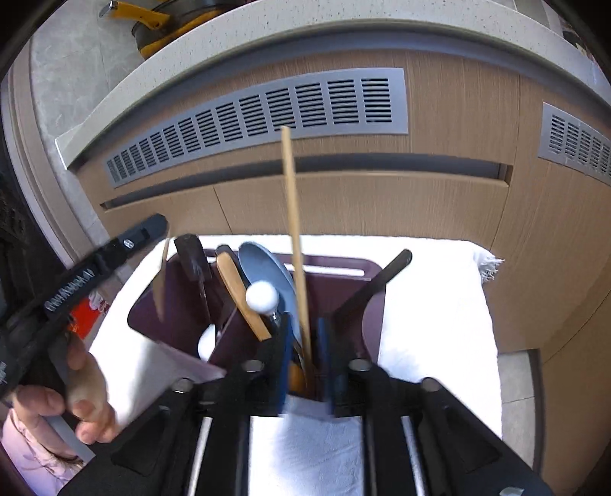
Is the spot at pixel column 387, row 172 farther from the camera than the spot at pixel column 269, row 297, or is it the other way around?
spot at pixel column 387, row 172
Is the spot at pixel column 127, row 137 farther from the camera than the spot at pixel column 136, row 341, or is it the other way around?
spot at pixel column 127, row 137
Is the spot at pixel column 341, row 289 farther from the camera than the spot at pixel column 404, row 176, or is it the other way around?
spot at pixel column 404, row 176
For this image, determine the depth of the spot at pixel column 442, row 287. Answer in inches. Just the number.
9.5
In the actual world, the spot at pixel column 341, row 289 is how far from the spot at pixel column 404, row 176 (inches)? Just the number.
7.6
